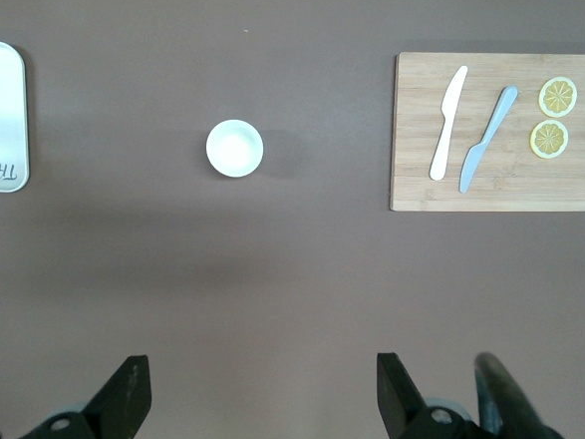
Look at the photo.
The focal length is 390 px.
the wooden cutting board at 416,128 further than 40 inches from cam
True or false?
false
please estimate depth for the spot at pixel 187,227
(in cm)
It's 61.2 centimetres away.
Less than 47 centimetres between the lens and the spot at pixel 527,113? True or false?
false
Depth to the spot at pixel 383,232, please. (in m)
0.621 metres or so.
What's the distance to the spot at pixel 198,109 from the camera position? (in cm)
About 58.6 centimetres.
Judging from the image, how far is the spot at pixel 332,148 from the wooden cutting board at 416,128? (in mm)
Around 130 millimetres, point to point.
